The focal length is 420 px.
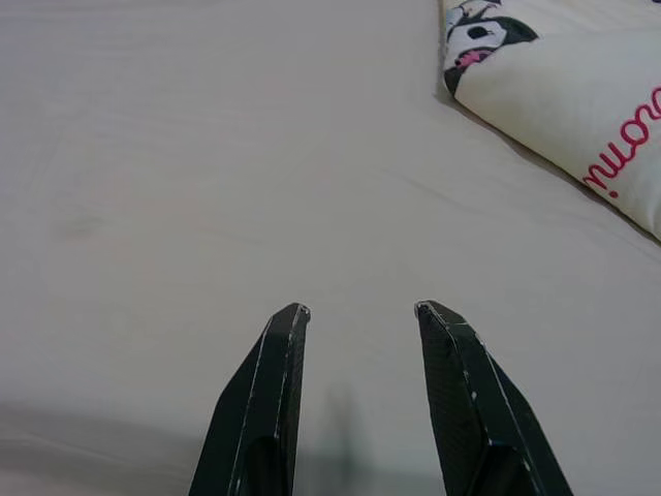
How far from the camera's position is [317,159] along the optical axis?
0.370 meters

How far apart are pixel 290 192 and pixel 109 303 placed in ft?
0.500

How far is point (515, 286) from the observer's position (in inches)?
11.72

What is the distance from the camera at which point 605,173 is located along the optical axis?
34.9 cm

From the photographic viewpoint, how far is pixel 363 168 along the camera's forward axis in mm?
367

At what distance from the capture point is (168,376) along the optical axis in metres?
0.248

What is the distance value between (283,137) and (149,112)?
0.425 feet

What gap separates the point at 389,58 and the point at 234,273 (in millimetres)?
340

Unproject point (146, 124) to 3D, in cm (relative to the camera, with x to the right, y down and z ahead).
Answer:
(-16.8, -11.1, 38.3)

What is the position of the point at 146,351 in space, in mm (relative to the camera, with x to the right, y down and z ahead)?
(-112, 63, 255)

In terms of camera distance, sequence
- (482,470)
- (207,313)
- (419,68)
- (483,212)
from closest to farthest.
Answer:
(482,470) < (207,313) < (483,212) < (419,68)

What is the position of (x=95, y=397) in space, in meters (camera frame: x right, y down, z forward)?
(-0.136, 0.086, 0.244)

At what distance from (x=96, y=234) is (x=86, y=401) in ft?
0.387

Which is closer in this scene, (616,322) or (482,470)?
(482,470)

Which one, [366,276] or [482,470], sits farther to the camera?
[366,276]

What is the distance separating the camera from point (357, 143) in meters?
0.389

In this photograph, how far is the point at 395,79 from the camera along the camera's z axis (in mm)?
463

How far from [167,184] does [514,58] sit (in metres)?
0.325

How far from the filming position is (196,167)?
351 mm

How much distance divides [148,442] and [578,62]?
16.90 inches

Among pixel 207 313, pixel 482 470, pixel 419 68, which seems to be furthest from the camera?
pixel 419 68

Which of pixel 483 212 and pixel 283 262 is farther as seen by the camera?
pixel 483 212

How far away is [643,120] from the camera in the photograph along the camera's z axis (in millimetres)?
330
